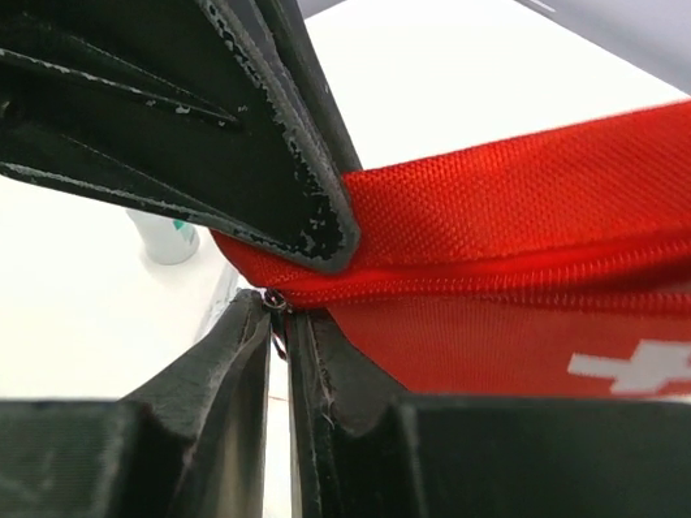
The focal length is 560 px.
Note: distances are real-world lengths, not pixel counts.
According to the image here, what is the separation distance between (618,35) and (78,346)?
624mm

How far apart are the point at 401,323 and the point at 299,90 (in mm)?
55

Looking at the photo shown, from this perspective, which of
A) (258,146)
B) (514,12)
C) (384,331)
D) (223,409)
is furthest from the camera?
(514,12)

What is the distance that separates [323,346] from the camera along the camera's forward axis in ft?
0.35

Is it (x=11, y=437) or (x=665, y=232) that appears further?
(x=665, y=232)

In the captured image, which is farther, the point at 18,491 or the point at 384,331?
the point at 384,331

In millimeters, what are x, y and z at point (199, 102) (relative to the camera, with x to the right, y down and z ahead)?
(-26, -28, 97)

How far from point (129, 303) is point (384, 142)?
0.28 m

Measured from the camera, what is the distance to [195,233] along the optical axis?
1.530ft

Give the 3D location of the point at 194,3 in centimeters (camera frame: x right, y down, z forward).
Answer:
(-2.4, -4.1, 8.6)

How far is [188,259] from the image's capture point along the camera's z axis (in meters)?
0.47

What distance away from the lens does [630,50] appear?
24.38 inches

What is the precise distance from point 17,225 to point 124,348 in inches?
7.08

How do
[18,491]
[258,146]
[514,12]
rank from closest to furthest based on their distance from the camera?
[18,491], [258,146], [514,12]

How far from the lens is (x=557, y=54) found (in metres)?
0.61

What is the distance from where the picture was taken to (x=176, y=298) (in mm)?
443

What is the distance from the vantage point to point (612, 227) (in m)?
0.11

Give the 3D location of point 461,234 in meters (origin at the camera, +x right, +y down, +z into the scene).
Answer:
(0.022, -0.005, 0.110)

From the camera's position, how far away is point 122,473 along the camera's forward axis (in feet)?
0.11

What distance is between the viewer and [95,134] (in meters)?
0.10

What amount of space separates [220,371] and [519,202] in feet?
0.21

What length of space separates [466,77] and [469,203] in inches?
20.74

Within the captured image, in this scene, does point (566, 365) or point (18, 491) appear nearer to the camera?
point (18, 491)
